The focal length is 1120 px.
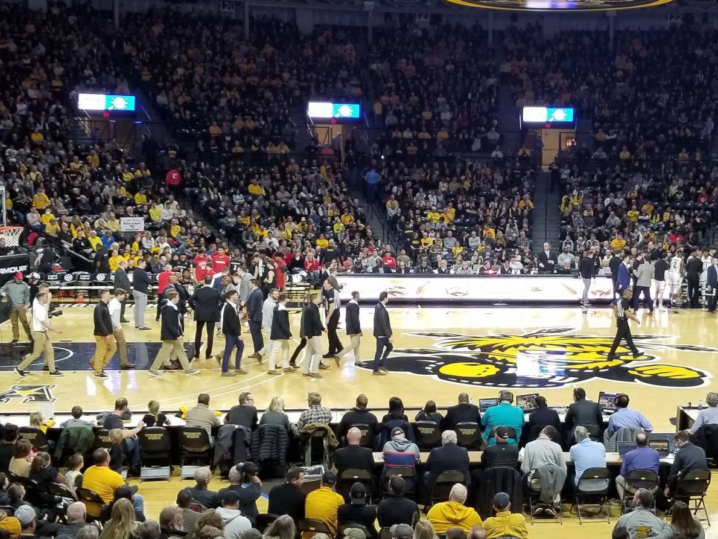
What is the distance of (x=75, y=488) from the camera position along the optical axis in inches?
492

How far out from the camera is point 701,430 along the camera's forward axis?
52.2 feet

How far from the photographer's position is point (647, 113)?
152 ft

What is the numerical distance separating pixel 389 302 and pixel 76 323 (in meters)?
9.52

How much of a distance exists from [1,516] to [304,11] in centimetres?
4331

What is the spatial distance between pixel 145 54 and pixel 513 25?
16222mm

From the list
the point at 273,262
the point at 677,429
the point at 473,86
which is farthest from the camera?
the point at 473,86

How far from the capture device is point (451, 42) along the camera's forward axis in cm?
4988

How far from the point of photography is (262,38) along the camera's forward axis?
48.9 meters

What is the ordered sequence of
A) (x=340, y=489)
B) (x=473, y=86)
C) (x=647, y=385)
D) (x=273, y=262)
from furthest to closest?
(x=473, y=86) → (x=273, y=262) → (x=647, y=385) → (x=340, y=489)

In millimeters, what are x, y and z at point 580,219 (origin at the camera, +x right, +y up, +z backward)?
(8354, 1904, -41616)

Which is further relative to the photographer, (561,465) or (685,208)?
(685,208)

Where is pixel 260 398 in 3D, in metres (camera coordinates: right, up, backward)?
(-1.79, -2.40, -20.98)

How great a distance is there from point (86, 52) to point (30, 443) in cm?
3347

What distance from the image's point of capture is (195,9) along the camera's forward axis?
162 feet

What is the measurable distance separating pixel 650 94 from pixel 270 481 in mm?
35302

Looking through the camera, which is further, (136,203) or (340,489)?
(136,203)

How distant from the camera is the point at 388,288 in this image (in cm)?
3482

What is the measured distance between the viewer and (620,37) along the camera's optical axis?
49469mm

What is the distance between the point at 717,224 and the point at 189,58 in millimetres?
22321

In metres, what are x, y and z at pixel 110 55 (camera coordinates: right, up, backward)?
(-9.75, 8.45, -46.03)

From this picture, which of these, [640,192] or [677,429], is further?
[640,192]

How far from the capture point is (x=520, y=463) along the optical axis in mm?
14335
